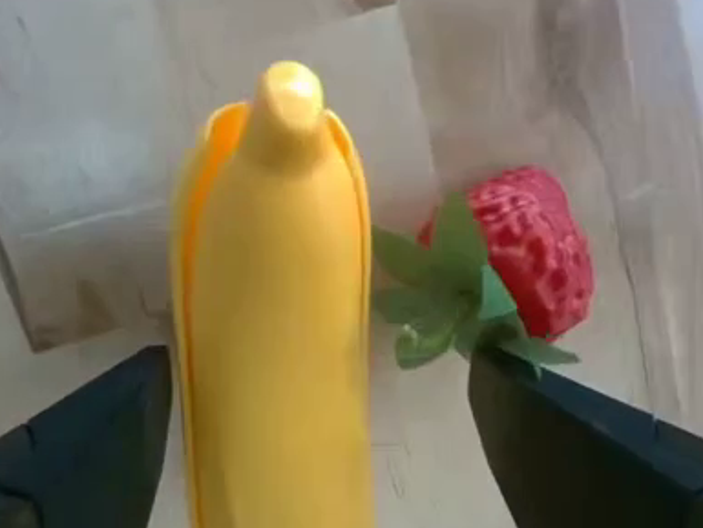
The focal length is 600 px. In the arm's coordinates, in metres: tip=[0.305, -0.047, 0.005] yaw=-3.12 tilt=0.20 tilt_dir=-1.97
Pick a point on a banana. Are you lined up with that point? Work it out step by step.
Banana: pixel (269, 338)
Spot straight below the gripper: (338, 375)
Gap right in the picture ≈ -0.014 m
Gap up in the picture ≈ 0.013 m
Picture right, in the arm's axes = (cos(yaw), sin(yaw)) = (cos(-3.12), sin(-3.12)) = (-1.000, -0.022)
Picture up, in the arm's axes = (-sin(yaw), cos(yaw)) = (0.022, -1.000)
Move = gap right × picture right + gap up × picture up = -0.014 × (-1.000, -0.022) + 0.013 × (0.022, -1.000) = (0.014, -0.013) m
Target = tip + move = (0.305, -0.047) + (0.014, -0.013) = (0.319, -0.060) m
Distance to move = √(0.014² + (-0.013)²) = 0.019 m
Lined up (within 0.02 m)? 0.019 < 0.02, so yes
